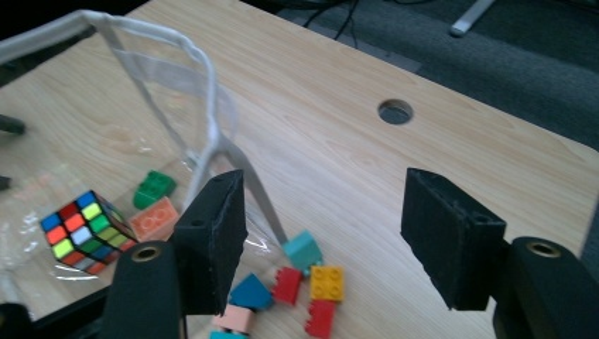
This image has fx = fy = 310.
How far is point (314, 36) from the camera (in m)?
0.533
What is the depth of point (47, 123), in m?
0.459
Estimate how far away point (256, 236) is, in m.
0.348
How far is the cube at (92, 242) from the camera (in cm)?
32.3
